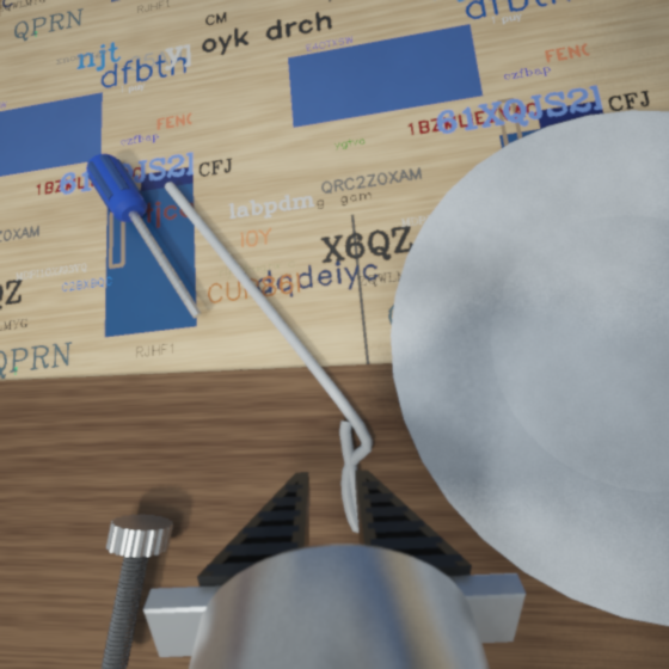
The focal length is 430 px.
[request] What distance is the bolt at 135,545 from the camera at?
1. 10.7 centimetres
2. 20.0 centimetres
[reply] 2. 20.0 centimetres
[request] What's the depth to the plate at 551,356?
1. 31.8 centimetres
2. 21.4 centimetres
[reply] 2. 21.4 centimetres
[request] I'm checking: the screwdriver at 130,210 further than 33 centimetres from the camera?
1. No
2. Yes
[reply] 1. No
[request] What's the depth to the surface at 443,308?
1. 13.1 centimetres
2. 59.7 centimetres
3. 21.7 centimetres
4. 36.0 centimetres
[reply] 3. 21.7 centimetres
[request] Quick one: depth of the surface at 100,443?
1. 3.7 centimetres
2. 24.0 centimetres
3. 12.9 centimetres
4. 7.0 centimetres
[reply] 2. 24.0 centimetres
